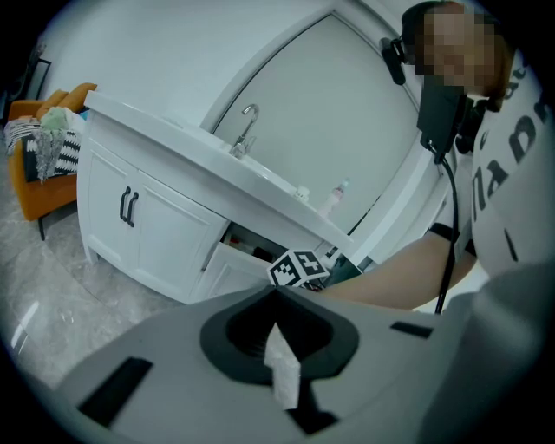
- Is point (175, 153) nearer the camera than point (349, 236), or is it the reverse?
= point (175, 153)
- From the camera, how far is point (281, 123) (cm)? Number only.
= 78.2
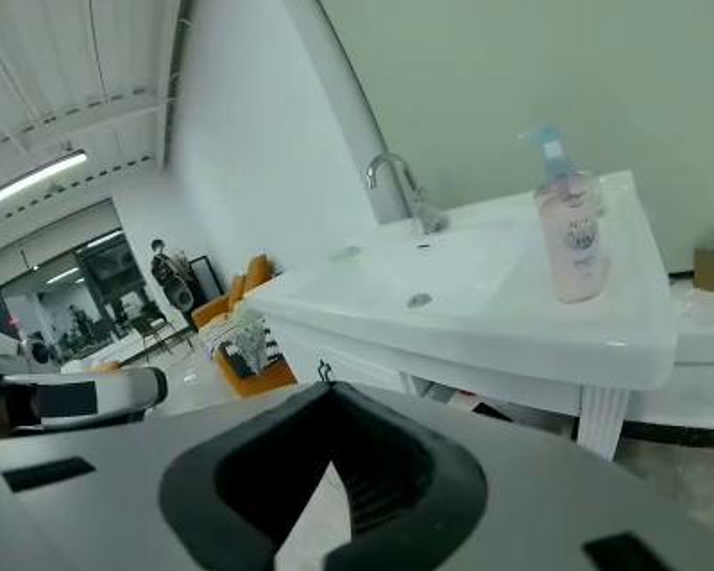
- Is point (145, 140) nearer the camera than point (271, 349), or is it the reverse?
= point (271, 349)
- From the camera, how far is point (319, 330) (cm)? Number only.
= 65.0
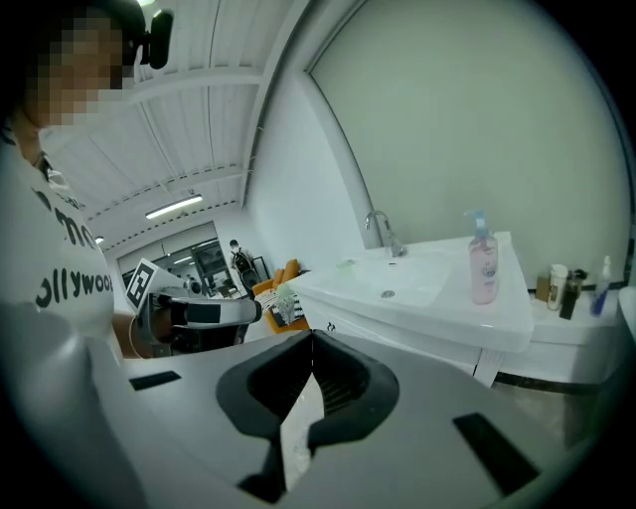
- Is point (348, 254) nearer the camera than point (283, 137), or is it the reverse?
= point (348, 254)
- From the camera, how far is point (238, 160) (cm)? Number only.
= 239.9
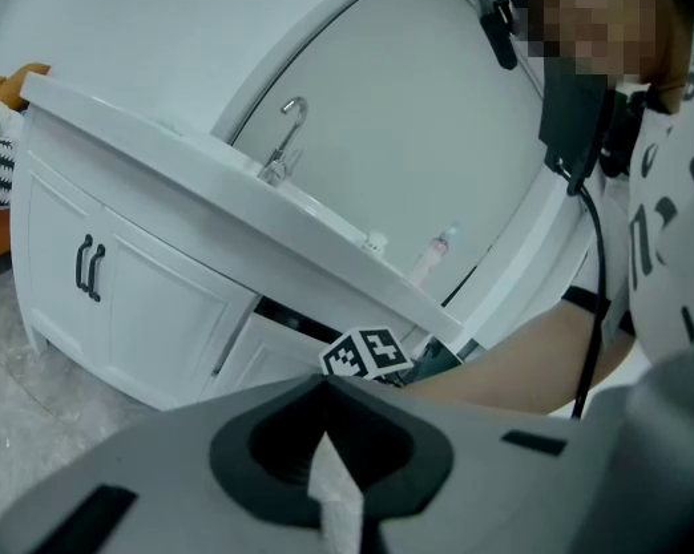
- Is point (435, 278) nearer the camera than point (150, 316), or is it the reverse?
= point (150, 316)
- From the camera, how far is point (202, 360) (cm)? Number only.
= 31.5
